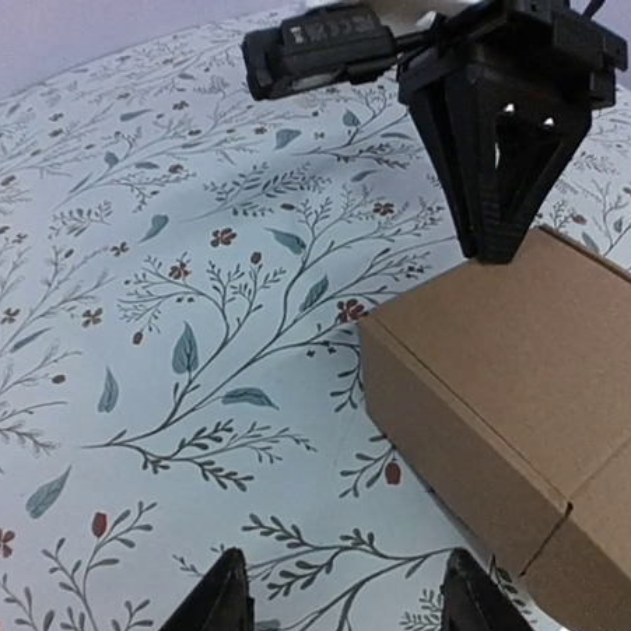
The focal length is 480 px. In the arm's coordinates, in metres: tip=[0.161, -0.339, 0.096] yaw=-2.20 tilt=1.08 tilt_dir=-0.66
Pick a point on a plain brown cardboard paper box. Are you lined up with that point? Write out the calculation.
Plain brown cardboard paper box: at (616, 454)
Spot straight below the gripper: (335, 605)
Offset right in the picture: about 0.081 m
Offset up in the picture: about 0.031 m
Picture right, in the arm's axes = (cos(yaw), sin(yaw)) = (cos(-2.20), sin(-2.20)) = (-0.589, -0.808)
Picture up, in the arm's axes = (-sin(yaw), cos(yaw)) = (0.808, -0.589)
Move = offset right * picture right + offset up * picture up = 0.081 * (-0.589, -0.808) + 0.031 * (0.808, -0.589) = (-0.023, -0.084) m
New position = tip + move = (0.161, -0.339) + (-0.023, -0.084) = (0.138, -0.423) m
Distance to move = sqrt((-0.023)^2 + (-0.084)^2) = 0.087 m
Lined up (within 0.02 m)? 0.087 >= 0.02, so no
